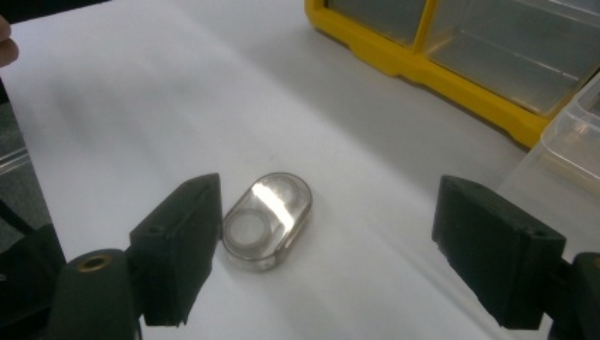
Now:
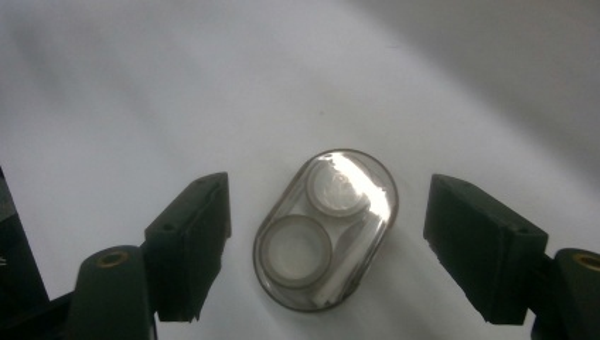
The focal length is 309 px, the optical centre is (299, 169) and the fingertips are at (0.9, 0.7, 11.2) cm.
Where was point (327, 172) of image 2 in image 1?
[270, 185]
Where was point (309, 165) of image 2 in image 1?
[259, 182]
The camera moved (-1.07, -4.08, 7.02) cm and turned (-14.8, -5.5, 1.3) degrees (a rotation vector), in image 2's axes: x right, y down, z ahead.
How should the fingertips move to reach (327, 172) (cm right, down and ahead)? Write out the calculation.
Same point in image 1: (270, 185)
Lens distortion: small
Corrected for the turn = (270, 185) rotated by (14.8, 5.5, -1.3) degrees = (299, 105)
Disparity in y = 105 − 172 = -67 px
Pixels from centre = 105 − 169 = -64 px
Depth = (focal length × move down − pixels from centre × move ahead) / disparity = (309 × (-4.08) − (-64) × 7.02) / (-67) = (-1260.72 − (-449.28)) / (-67) = -811.44 / (-67) = 12.1 cm
Right of the camera = (x − centre x) × depth / focal length = (327 − 299) × 12.1 / 309 = 1.1 cm
Down from the camera = (y − centre y) × depth / focal length = (172 − 169) × 12.1 / 309 = 0.1 cm
From the fingertips = (right, down, depth) − fingertips = (1.1, 0.1, 12.1) − (0.9, 0.7, 11.2) = (0.2, -0.6, 0.9) cm
Between the fingers? maybe
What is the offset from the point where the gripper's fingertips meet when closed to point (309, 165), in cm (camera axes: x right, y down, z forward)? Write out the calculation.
Same point in image 1: (259, 182)
Lens distortion: small
Corrected for the turn = (259, 182) rotated by (14.8, 5.5, -1.3) degrees = (288, 102)
Disparity in y = 102 − 165 = -63 px
Pixels from centre = 102 − 169 = -67 px
Depth = (focal length × move down − pixels from centre × move ahead) / disparity = (309 × (-4.08) − (-67) × 7.02) / (-63) = (-1260.72 − (-470.34)) / (-63) = -790.38 / (-63) = 12.5 cm
Right of the camera = (x − centre x) × depth / focal length = (309 − 299) × 12.5 / 309 = 0.4 cm
Down from the camera = (y − centre y) × depth / focal length = (165 − 169) × 12.5 / 309 = -0.2 cm
From the fingertips = (right, down, depth) − fingertips = (0.4, -0.2, 12.5) − (0.9, 0.7, 11.2) = (-0.5, -0.9, 1.3) cm
Between the fingers? maybe
